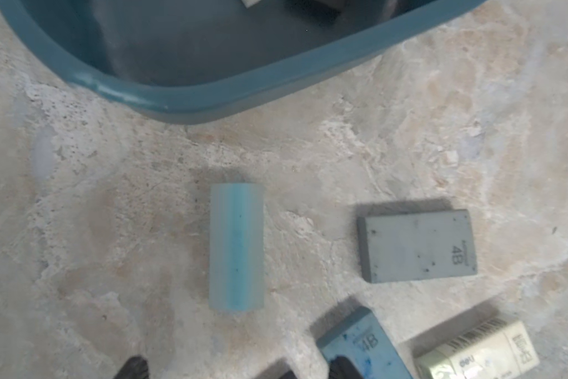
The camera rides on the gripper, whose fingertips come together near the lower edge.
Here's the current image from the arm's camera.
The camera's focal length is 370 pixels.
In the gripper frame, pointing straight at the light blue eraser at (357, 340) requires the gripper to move down.
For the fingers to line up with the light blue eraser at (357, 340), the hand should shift 44 mm right.
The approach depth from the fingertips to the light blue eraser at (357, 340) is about 36 mm.
